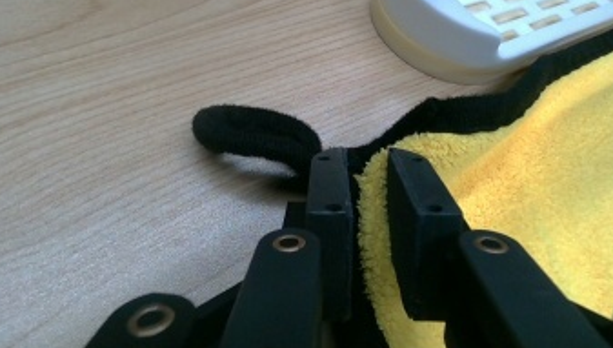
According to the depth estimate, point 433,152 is 0.106 meters from the camera.
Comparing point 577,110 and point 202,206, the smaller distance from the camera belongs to point 202,206.
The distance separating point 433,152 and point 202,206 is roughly 0.064 meters.
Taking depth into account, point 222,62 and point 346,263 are 0.086 meters apart.
